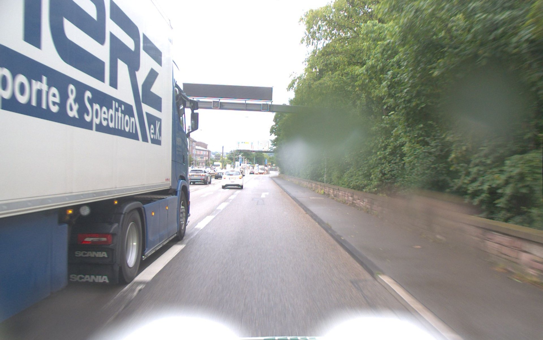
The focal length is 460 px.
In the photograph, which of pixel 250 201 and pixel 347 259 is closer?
pixel 347 259

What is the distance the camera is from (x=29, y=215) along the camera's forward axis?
3.48m

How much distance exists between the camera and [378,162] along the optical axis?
56.8 feet

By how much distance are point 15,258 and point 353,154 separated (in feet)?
66.6

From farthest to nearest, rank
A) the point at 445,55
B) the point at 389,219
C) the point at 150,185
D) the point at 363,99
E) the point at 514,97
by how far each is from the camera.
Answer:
the point at 363,99 → the point at 389,219 → the point at 445,55 → the point at 514,97 → the point at 150,185

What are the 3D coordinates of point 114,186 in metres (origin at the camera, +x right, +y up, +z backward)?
(-1.86, -0.21, -5.25)

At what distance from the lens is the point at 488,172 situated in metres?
9.15

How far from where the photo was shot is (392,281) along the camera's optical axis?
635cm

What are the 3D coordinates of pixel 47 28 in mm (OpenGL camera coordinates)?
(-1836, 1061, -3672)

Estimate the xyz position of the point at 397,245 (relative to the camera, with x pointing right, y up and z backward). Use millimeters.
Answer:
(2426, -1479, -9113)

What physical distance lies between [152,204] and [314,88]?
11.8 metres

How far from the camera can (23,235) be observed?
11.4 ft

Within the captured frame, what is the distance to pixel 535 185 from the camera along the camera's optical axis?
7.44 metres

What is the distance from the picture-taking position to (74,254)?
4836mm

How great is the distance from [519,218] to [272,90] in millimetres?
24022

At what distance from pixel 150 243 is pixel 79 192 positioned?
291 cm

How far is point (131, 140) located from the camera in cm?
586

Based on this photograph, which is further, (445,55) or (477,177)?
(445,55)

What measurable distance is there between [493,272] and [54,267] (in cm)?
584

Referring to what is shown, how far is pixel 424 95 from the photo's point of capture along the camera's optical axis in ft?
40.2

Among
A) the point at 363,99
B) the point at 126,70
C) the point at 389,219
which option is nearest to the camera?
the point at 126,70

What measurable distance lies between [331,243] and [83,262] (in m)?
5.99

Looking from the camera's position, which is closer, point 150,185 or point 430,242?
point 150,185
